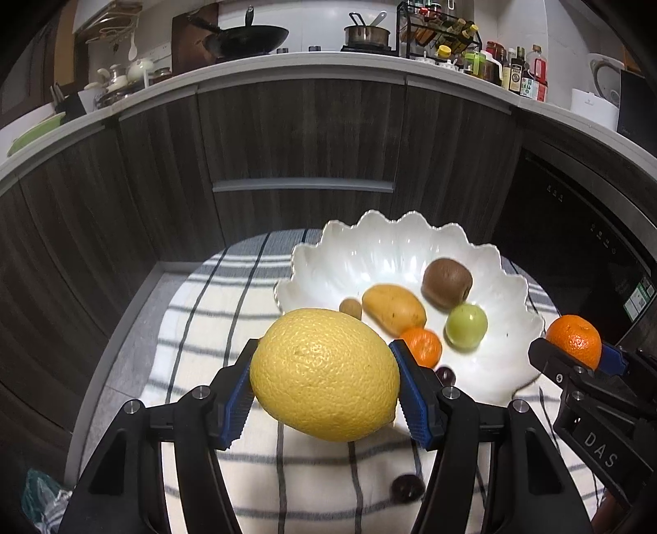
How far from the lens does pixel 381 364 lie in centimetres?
8.4

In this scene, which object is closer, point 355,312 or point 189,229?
point 355,312

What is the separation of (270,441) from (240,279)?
0.722 feet

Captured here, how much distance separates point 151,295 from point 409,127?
120.4 centimetres

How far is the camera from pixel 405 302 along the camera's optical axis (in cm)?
25.5

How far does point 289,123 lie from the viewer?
61.6 centimetres

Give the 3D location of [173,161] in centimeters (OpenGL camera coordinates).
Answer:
(-50.9, 39.2, -67.6)

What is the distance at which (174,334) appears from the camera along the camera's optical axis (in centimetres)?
26.6

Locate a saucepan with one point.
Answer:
[367,33]

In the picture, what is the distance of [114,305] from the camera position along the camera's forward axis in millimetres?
710

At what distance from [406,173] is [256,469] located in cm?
78.5

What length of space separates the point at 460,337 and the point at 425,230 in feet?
0.54

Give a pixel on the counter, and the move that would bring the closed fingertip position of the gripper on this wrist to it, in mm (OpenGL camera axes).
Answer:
(295, 64), offset (-76, 587, -349)

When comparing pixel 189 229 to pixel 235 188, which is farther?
pixel 189 229

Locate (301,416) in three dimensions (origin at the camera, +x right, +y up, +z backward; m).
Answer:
(-0.008, -0.045, -0.074)

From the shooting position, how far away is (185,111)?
1.858ft

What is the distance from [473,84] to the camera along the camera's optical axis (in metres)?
0.46

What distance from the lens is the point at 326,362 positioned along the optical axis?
0.08 meters

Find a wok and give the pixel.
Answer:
[246,39]

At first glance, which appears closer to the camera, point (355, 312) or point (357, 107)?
point (355, 312)
